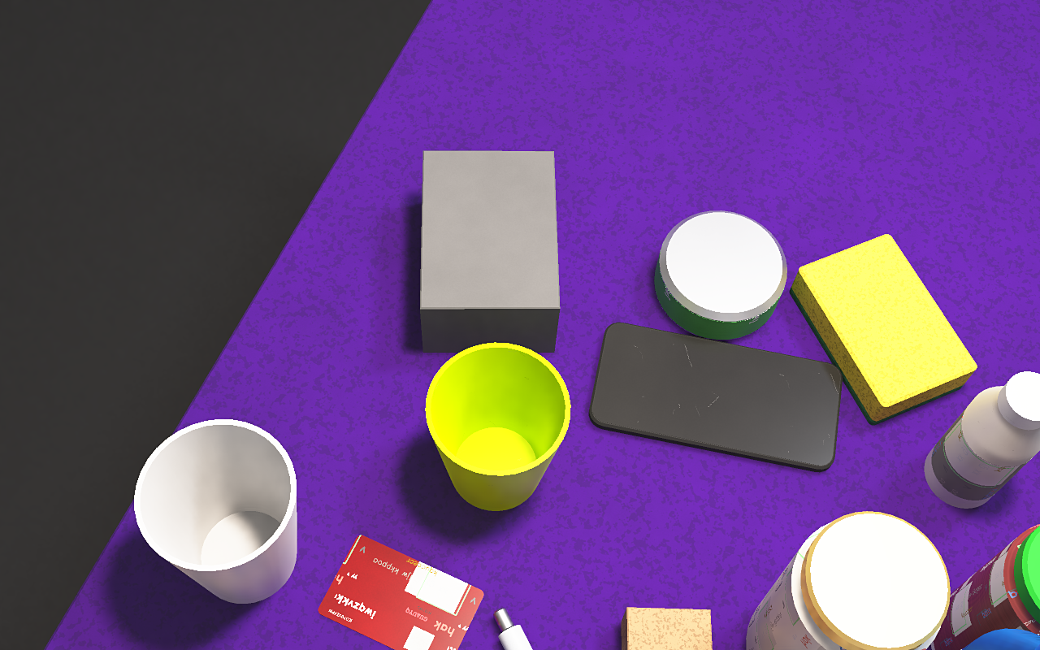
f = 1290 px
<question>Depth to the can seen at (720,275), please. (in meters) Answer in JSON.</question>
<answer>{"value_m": 0.846}</answer>
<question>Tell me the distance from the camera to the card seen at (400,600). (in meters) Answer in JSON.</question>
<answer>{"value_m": 0.774}</answer>
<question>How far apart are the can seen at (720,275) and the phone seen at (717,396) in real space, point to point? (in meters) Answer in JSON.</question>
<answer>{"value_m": 0.080}</answer>
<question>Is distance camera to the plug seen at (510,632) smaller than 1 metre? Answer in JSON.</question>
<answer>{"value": true}</answer>
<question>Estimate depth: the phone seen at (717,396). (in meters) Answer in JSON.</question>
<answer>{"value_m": 0.835}</answer>
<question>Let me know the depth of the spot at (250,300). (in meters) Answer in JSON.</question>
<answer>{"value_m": 1.868}</answer>
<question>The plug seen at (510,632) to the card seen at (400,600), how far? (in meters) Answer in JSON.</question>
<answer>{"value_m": 0.071}</answer>
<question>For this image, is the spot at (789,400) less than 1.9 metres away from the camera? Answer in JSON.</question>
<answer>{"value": true}</answer>
